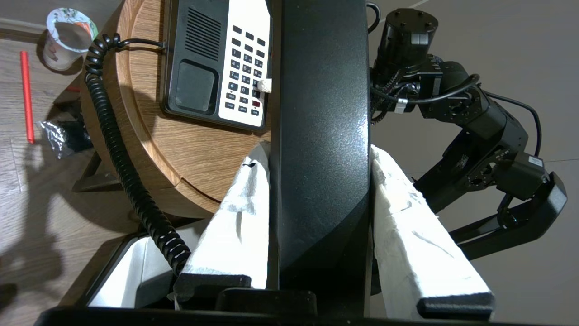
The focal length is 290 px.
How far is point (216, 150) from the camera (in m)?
0.412
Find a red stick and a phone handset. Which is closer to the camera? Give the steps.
Red stick: pixel (27, 95), depth ~ 72.3 cm
Phone handset: pixel (321, 90), depth ~ 9.7 cm
Depths: 9.7 < 72.3
Closer to the camera: phone handset
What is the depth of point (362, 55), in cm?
9.8
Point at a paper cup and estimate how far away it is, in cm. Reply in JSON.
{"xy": [70, 36], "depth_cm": 65.3}
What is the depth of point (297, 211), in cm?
9.3
